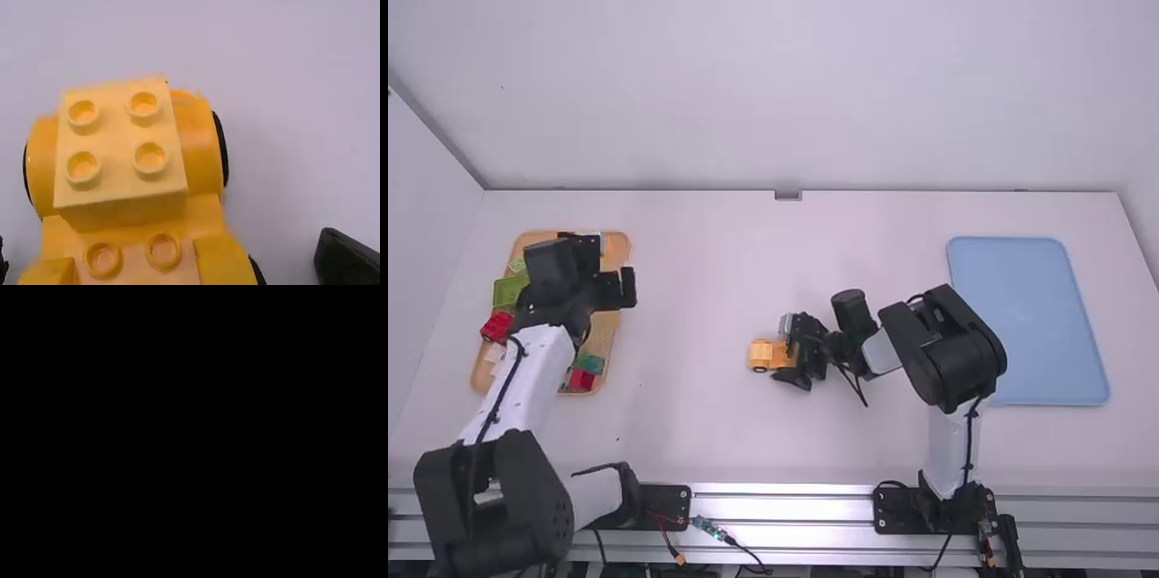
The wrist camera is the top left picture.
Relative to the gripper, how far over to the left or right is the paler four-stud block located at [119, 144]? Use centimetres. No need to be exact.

1 cm left

